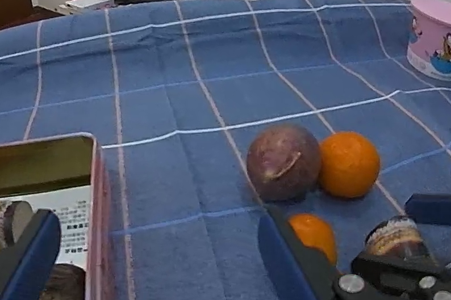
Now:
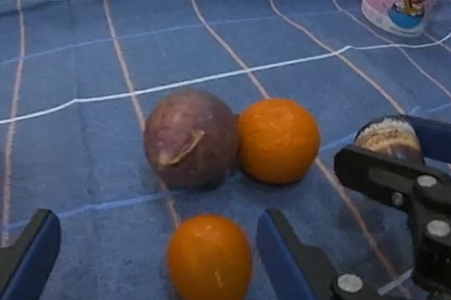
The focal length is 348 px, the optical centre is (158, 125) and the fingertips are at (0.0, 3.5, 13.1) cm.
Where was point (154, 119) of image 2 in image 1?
[260, 144]
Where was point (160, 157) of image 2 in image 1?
[266, 173]
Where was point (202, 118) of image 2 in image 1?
[298, 143]
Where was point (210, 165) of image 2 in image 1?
[302, 180]
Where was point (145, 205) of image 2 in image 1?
[246, 214]
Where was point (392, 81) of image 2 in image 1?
[435, 121]
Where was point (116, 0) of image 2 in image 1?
[198, 47]
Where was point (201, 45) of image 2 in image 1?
[276, 89]
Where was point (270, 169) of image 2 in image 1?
[344, 185]
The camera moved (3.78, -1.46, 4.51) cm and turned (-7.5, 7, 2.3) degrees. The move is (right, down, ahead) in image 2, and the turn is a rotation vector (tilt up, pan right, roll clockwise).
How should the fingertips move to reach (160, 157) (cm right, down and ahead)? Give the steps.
Same point in image 1: (266, 173)
Lens distortion: too large to triangulate
Estimated depth ≈ 15.6 cm
Right of the camera = (x − centre x) × depth ÷ focal length = (160 − 158) × 15.6 ÷ 348 = 0.1 cm
Down from the camera = (y − centre y) × depth ÷ focal length = (157 − 125) × 15.6 ÷ 348 = 1.4 cm
Offset = (right, down, depth) − fingertips = (0.1, 1.4, 15.6) − (0.0, 3.5, 13.1) = (0.1, -2.1, 2.5) cm
Would closing now pinch that exact spot? no
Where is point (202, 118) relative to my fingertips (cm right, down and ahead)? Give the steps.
Same point in image 1: (298, 143)
Lens distortion: too large to triangulate
Estimated depth ≈ 15.3 cm
Right of the camera = (x − centre x) × depth ÷ focal length = (202 − 158) × 15.3 ÷ 348 = 1.9 cm
Down from the camera = (y − centre y) × depth ÷ focal length = (118 − 125) × 15.3 ÷ 348 = -0.3 cm
Offset = (right, down, depth) − fingertips = (1.9, -0.3, 15.3) − (0.0, 3.5, 13.1) = (1.9, -3.8, 2.2) cm
Would closing now pinch that exact spot? no
